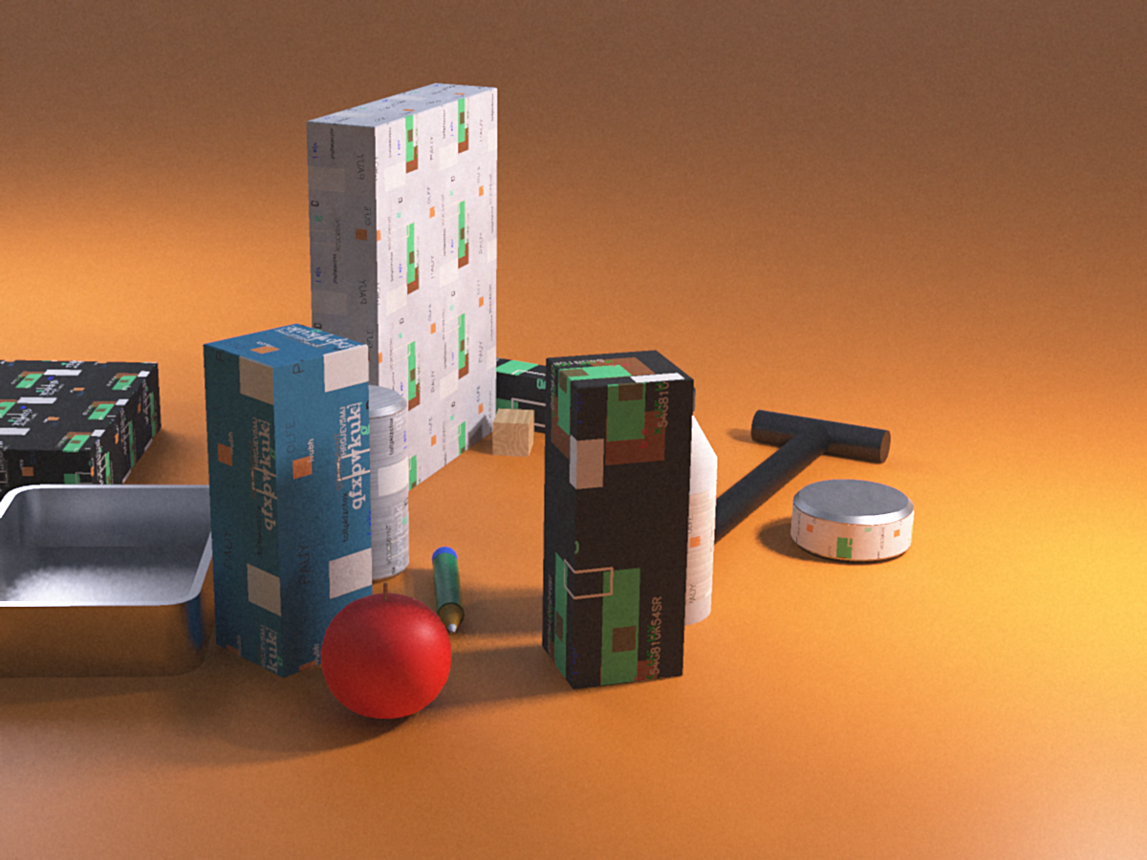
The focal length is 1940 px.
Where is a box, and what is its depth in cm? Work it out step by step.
Location: (287, 489)
Endpoints: (284, 325), (299, 671)
Span in the image = sqrt((299 - 284)^2 + (671 - 325)^2) = 346 px
Actual span: about 20.8 cm
Depth = focal length * actual span / span in the image = 1940 * 20.8 / 346 = 116.6 cm
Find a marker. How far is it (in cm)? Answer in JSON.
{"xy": [447, 588], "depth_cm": 124.7}
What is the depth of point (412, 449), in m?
1.462
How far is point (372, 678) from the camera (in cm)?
107.2
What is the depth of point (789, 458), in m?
1.485
